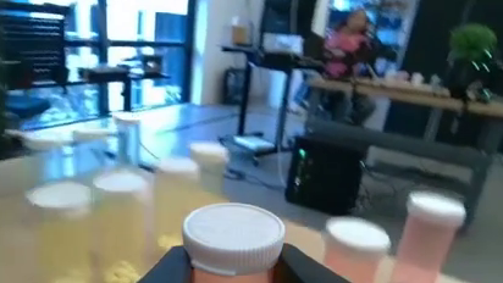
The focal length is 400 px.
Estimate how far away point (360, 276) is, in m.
0.17
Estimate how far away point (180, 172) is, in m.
0.23
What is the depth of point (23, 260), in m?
0.24
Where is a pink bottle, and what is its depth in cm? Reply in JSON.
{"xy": [436, 211], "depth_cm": 20.5}
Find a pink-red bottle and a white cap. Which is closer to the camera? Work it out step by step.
Pink-red bottle: pixel (357, 239), depth ~ 16.6 cm
White cap: pixel (232, 231), depth ~ 10.3 cm
Comparison: 10.3 < 16.6
Closer to the camera: white cap
